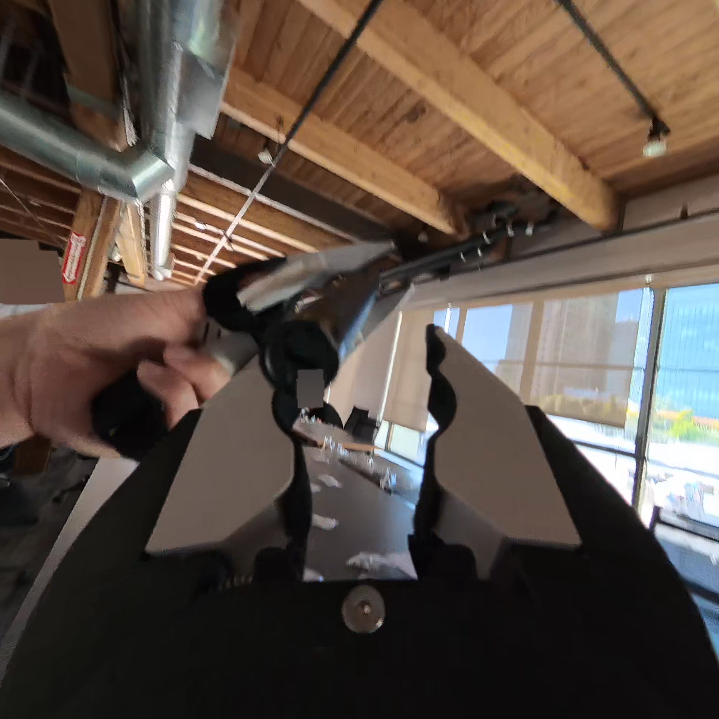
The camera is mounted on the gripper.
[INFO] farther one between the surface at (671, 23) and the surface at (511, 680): surface at (671, 23)
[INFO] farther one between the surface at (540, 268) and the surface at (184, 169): surface at (540, 268)
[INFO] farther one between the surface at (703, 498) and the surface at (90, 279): surface at (90, 279)
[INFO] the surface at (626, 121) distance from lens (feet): 8.1
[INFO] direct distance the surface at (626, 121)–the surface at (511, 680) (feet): 11.5
